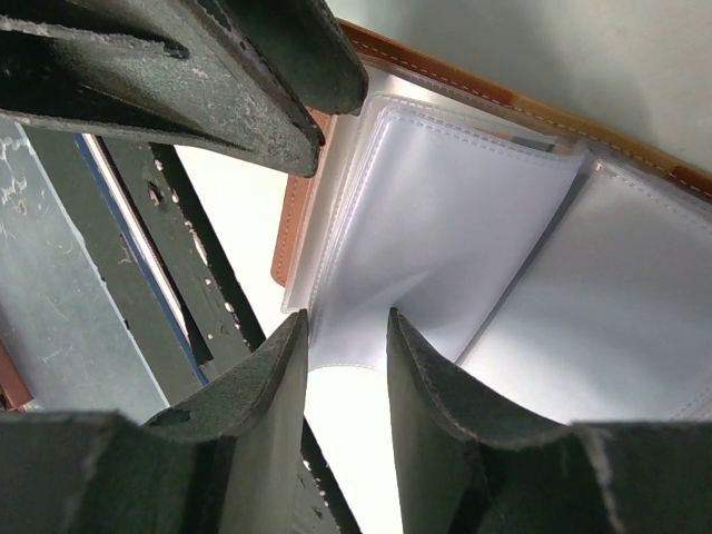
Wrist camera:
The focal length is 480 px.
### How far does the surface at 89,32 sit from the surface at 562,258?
My estimate is 12.3 cm.

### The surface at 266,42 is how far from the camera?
That's 12.1 cm.

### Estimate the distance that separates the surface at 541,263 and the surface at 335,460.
Roughly 17.4 cm.

